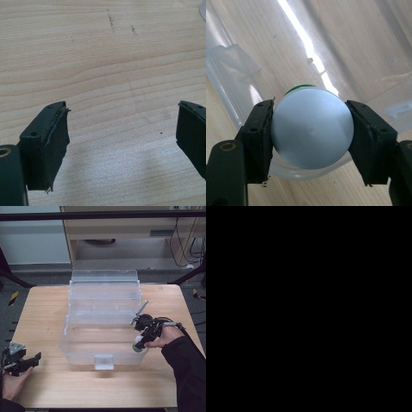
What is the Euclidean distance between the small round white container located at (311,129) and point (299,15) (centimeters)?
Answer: 16.8
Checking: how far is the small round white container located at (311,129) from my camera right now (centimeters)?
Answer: 8.4
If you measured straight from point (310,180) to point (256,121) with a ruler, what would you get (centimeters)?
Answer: 16.1
